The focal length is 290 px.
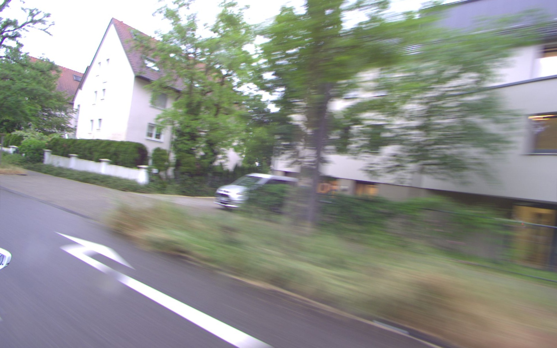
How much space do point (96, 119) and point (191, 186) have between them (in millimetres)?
15904

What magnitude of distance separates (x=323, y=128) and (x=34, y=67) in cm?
2126

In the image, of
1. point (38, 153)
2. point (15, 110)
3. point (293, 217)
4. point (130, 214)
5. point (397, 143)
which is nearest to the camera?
point (293, 217)

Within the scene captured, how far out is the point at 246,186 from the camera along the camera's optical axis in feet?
35.2

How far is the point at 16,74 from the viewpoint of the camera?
17324 mm

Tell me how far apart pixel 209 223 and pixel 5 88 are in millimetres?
15599

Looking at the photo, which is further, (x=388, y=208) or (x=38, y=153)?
(x=38, y=153)

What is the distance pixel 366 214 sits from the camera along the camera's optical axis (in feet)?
27.1

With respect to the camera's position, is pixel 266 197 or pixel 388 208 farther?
pixel 266 197

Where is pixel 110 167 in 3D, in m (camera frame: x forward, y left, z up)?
(16.74, 9.91, 0.79)

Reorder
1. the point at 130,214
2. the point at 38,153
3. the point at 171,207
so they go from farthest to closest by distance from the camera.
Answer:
the point at 38,153 → the point at 171,207 → the point at 130,214

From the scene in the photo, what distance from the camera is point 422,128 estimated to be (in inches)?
364

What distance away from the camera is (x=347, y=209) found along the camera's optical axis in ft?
28.8

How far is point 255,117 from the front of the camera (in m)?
10.1

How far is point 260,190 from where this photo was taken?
10.5 metres

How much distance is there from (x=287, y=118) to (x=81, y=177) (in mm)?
12170

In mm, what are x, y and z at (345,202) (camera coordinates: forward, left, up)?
(8693, -1981, -608)

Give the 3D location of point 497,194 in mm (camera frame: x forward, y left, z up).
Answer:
(10518, -8006, -453)

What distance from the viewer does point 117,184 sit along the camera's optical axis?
14.6 meters

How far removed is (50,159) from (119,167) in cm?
838

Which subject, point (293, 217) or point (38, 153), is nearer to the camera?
point (293, 217)

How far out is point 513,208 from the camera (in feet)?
36.5

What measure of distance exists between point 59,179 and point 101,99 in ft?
43.7
